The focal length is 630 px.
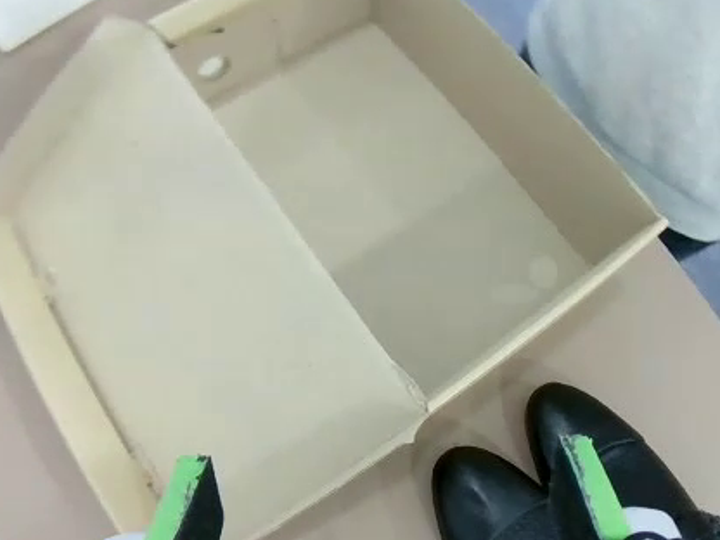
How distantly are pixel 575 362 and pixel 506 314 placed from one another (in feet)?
0.21

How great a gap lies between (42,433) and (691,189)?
1.984ft

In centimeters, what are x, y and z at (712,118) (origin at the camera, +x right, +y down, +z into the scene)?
(30.4, -12.8, 47.5)

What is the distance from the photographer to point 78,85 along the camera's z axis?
41.3cm

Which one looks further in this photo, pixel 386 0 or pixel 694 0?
pixel 386 0

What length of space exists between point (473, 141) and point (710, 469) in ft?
1.05

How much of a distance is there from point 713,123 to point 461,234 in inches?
9.83

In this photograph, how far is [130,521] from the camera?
37.8cm

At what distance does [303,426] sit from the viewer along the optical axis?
342 mm

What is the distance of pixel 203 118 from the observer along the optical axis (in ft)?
1.27

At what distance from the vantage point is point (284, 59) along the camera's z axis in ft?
1.73

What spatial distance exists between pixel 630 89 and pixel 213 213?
39.9 cm

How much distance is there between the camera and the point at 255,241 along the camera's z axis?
37.0cm

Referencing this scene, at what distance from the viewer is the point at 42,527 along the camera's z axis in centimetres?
39.9

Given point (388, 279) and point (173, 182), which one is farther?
point (388, 279)

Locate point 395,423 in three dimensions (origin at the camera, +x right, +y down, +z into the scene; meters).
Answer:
(0.019, 0.079, 0.321)

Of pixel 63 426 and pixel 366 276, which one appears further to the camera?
pixel 366 276

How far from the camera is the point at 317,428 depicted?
0.34m

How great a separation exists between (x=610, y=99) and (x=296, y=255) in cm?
38.7

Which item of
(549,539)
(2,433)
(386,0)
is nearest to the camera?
(549,539)

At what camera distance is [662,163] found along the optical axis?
55.2cm

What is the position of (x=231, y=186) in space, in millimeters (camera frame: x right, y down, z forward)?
(-79, -51, 379)

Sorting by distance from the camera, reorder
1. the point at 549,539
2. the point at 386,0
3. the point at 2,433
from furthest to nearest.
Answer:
the point at 386,0 → the point at 2,433 → the point at 549,539
